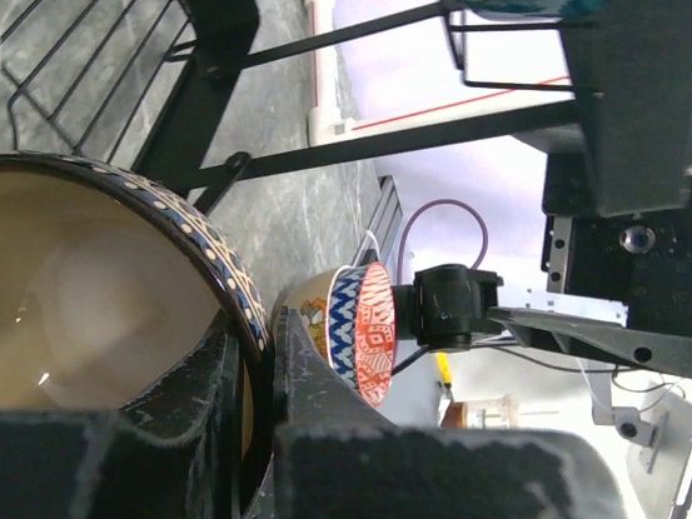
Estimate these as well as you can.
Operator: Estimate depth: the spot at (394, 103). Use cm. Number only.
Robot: 78.4
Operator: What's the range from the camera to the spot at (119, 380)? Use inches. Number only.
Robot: 6.5
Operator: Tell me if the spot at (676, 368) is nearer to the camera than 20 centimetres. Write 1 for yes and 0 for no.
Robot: 0
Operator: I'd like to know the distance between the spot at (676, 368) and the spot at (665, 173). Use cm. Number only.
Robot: 19.2
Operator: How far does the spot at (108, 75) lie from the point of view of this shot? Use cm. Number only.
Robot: 29.6
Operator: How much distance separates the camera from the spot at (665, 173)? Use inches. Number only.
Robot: 5.3
